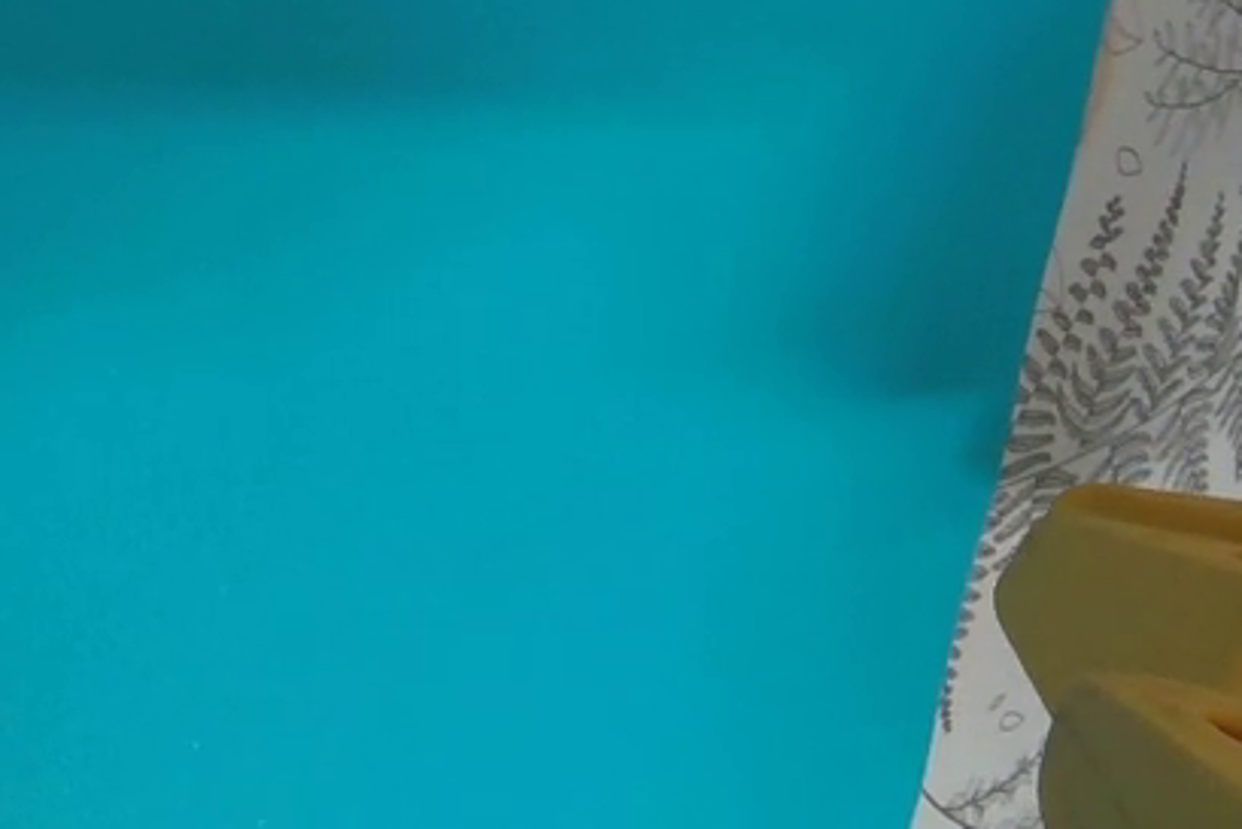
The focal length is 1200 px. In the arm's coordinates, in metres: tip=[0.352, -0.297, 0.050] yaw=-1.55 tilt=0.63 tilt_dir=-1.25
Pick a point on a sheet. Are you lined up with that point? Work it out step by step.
Sheet: pixel (314, 356)
Spot straight below the gripper: (240, 534)
Error right in the image ≈ 0.008 m
Error up in the image ≈ 0.019 m
Image right, in the arm's axes = (cos(yaw), sin(yaw)) = (cos(-1.55), sin(-1.55)) = (0.021, -1.000)
Image up, in the arm's axes = (-sin(yaw), cos(yaw)) = (1.000, 0.021)
Move = error right × image right + error up × image up = 0.008 × (0.021, -1.000) + 0.019 × (1.000, 0.021) = (0.019, -0.008) m
Target = tip + move = (0.352, -0.297) + (0.019, -0.008) = (0.371, -0.305) m
Length of the move = √(0.019² + (-0.008)²) = 0.021 m
Lined up (within 0.02 m)? 0.021 ≥ 0.02, so no
